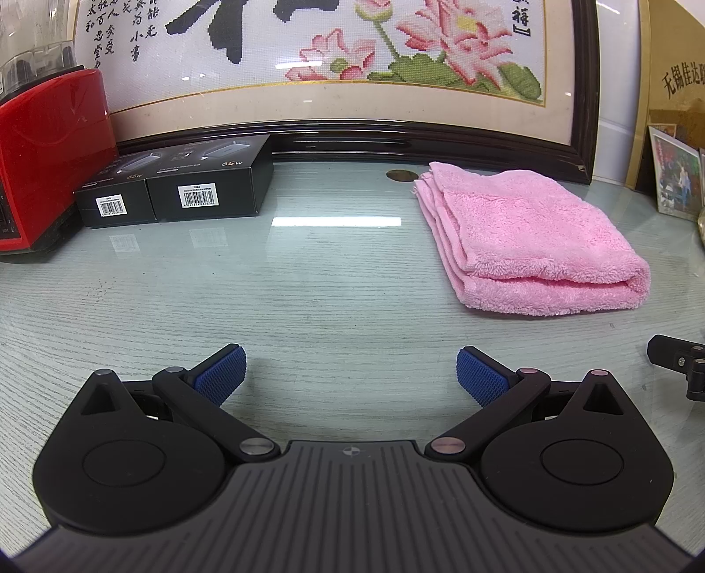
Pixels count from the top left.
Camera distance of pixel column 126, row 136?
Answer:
~36.1 cm.
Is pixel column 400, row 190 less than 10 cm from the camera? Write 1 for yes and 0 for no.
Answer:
0
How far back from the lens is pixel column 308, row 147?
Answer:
~37.6 cm.
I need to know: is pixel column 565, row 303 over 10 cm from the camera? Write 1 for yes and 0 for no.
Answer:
1
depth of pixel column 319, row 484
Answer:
~5.0 cm.
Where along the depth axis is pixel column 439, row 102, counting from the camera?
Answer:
~35.0 cm.
